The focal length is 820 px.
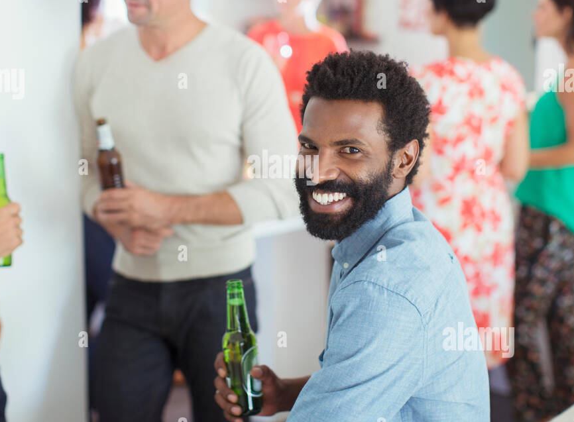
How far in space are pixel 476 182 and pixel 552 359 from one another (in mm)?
820

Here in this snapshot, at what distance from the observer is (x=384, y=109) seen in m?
1.08

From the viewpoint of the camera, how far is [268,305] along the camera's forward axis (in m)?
2.43

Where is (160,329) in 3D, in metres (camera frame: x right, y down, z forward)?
(-0.26, 0.24, 1.69)

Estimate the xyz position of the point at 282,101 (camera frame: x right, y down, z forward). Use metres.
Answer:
(-0.01, -0.22, 1.67)

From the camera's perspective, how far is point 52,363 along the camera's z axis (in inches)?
70.8

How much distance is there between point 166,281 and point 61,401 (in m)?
0.40

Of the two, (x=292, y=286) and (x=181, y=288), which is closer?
(x=181, y=288)

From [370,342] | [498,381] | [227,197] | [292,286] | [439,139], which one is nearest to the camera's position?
[370,342]

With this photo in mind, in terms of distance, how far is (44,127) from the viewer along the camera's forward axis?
1.71 metres

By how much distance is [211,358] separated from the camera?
167cm

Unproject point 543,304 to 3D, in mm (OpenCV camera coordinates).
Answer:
(785, 286, 2534)

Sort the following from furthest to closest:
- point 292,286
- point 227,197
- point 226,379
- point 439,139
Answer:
point 292,286
point 439,139
point 227,197
point 226,379

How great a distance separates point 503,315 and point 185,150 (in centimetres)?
110

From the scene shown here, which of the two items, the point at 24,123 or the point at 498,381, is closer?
the point at 24,123

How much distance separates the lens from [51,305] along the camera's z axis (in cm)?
178

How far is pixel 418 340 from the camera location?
0.99 m

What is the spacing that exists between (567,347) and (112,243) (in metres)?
1.43

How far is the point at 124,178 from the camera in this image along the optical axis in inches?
66.6

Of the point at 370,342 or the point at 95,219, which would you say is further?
the point at 95,219

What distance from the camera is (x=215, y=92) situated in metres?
1.64

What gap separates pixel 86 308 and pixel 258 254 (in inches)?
21.9

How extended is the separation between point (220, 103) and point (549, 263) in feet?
4.32
